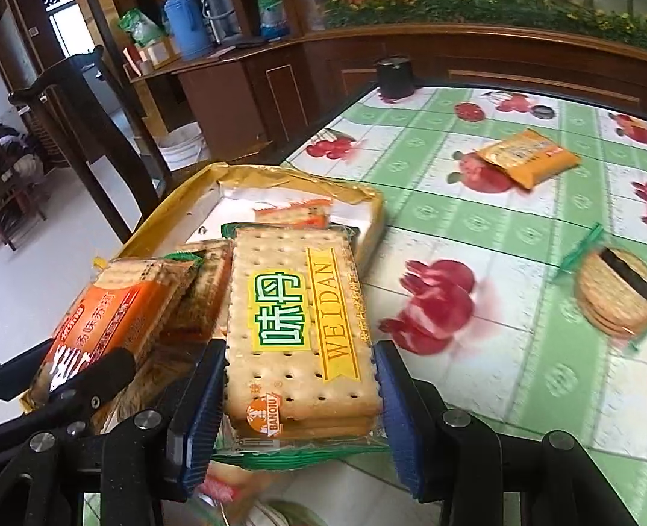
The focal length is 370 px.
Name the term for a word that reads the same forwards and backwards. A palindrome
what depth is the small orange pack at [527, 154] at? The depth at the small orange pack at [527, 154] is 32.8 cm.
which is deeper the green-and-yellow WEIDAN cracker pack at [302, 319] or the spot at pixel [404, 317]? Of the green-and-yellow WEIDAN cracker pack at [302, 319] and the spot at pixel [404, 317], the camera is farther from the spot at pixel [404, 317].
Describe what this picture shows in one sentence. A black gripper with blue pads holds a clear pack of rectangular crackers labelled WEIDAN in front of an open box of snack packs, on a table with a green and white fruit-print cloth.
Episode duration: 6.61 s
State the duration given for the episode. 6.61 s
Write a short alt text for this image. A gripper holding a pack of crackers over a table with a fruit-patterned cloth.
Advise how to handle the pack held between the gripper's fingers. Squeeze it gently by its sides so the brittle crackers inside don't break.
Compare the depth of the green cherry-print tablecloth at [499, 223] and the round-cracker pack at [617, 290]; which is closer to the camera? Out of the green cherry-print tablecloth at [499, 223] and the round-cracker pack at [617, 290], closest to the camera is the round-cracker pack.
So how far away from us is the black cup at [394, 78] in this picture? Along the camera's viewing axis, the black cup at [394, 78] is 51.2 cm out.
